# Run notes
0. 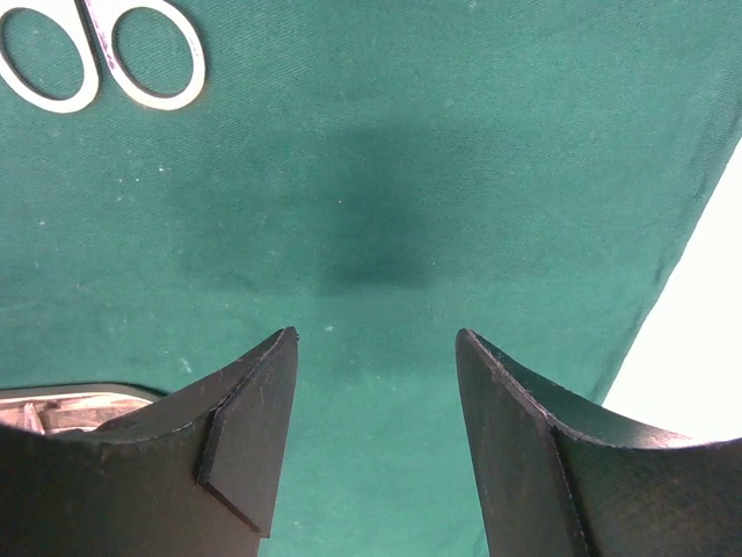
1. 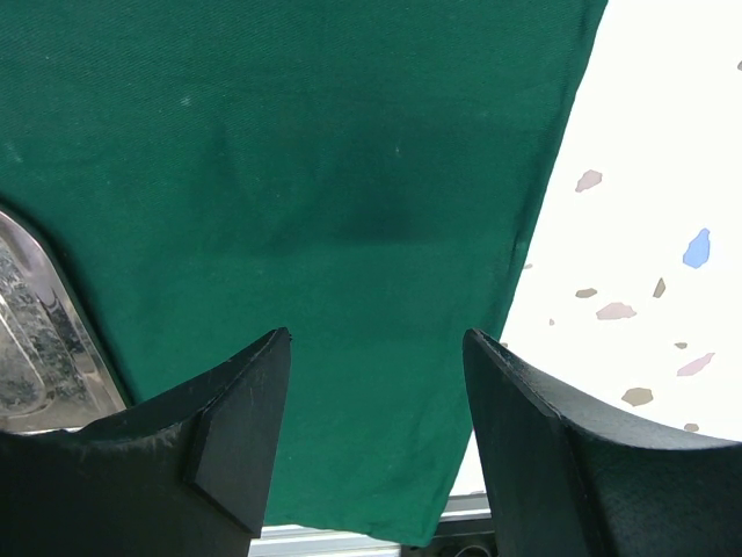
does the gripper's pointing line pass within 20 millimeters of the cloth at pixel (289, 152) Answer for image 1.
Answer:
no
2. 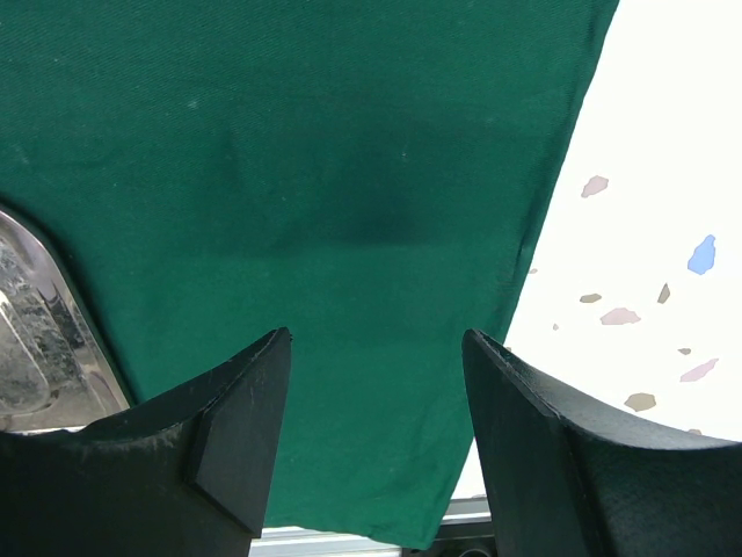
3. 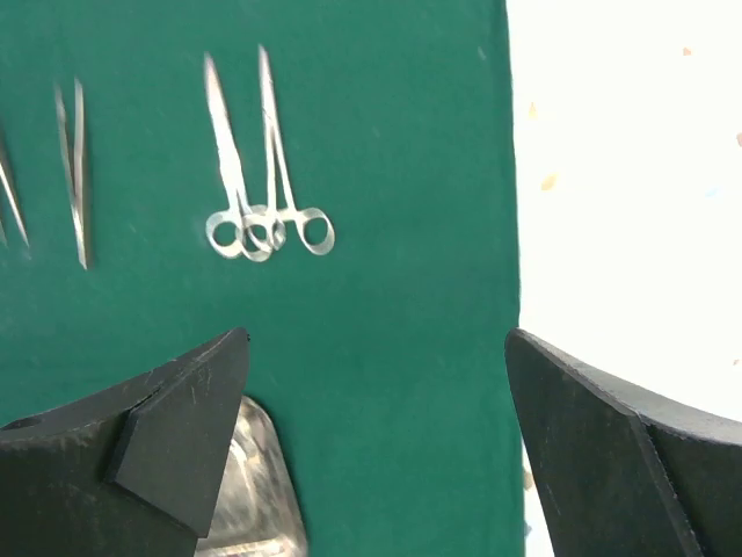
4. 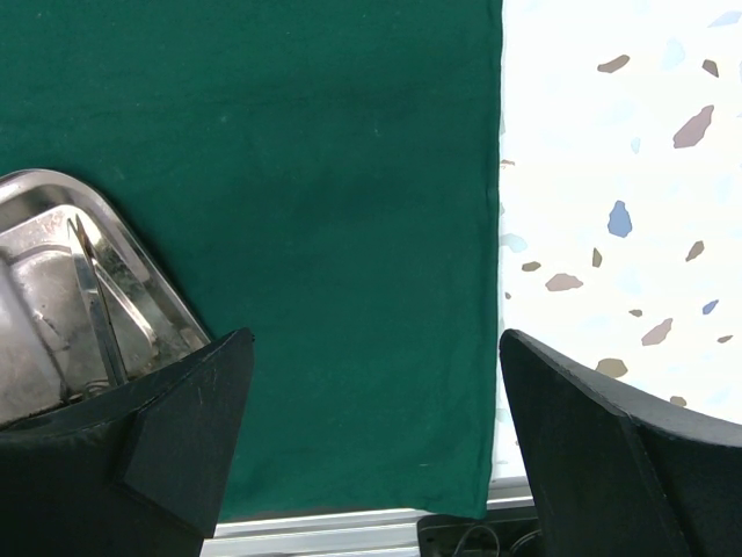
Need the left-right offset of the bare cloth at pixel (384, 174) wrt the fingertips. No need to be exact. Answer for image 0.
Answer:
Maybe 3 millimeters to the right.
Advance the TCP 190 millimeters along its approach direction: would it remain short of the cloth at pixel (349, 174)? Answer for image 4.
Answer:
no
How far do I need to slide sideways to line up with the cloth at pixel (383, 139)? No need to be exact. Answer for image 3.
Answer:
It's 3 millimeters to the right.
